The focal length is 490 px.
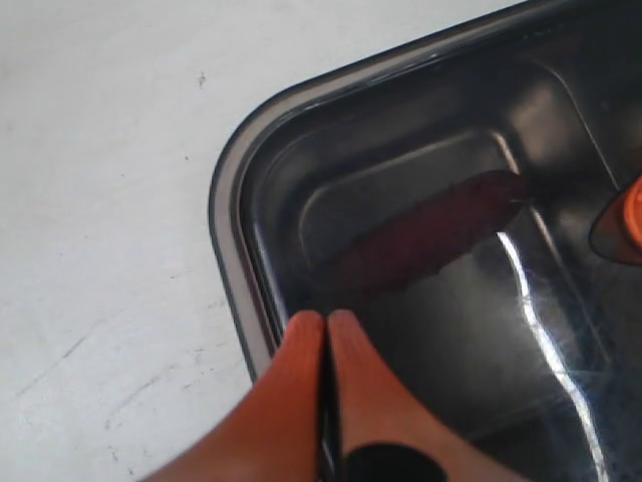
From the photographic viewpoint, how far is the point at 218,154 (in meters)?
0.23

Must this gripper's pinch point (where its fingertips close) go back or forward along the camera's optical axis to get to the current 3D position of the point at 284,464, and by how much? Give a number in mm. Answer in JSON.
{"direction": "back", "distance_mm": 59}

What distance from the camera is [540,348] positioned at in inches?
8.02

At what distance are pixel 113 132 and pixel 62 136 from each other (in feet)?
0.08

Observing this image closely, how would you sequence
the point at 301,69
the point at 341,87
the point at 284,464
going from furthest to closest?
the point at 301,69 → the point at 341,87 → the point at 284,464

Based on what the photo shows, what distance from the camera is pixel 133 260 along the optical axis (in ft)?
0.72

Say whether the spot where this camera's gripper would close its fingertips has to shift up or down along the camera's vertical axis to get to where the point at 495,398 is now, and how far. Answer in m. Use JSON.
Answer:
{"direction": "down", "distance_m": 0.041}

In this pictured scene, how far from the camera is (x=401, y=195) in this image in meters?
0.21

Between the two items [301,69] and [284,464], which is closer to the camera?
[284,464]

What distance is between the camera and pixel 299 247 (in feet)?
0.69

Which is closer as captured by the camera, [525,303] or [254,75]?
[525,303]

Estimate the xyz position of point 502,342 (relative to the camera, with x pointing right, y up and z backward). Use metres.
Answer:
(0.075, -0.051, -0.205)

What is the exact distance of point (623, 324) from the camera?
20.1 centimetres

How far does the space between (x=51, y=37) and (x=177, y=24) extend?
0.200 ft

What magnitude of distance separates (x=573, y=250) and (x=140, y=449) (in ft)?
0.65

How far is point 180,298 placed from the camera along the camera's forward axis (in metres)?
0.21

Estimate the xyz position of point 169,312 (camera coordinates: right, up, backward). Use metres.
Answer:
(-0.065, -0.041, -0.214)

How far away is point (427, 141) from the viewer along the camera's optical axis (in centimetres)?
21.3

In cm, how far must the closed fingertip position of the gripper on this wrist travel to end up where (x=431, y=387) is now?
10.0

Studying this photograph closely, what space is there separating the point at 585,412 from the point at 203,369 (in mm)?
156

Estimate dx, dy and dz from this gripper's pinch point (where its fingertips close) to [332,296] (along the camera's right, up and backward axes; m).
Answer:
(0.004, -0.001, -0.087)

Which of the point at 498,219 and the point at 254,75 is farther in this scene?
the point at 254,75

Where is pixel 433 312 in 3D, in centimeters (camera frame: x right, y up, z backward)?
(4.8, -4.0, -20.8)

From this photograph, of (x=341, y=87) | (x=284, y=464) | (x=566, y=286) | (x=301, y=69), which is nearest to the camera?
(x=284, y=464)

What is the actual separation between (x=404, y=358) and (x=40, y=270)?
163 mm

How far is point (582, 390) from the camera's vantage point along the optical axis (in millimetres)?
200

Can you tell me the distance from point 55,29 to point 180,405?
0.18 m
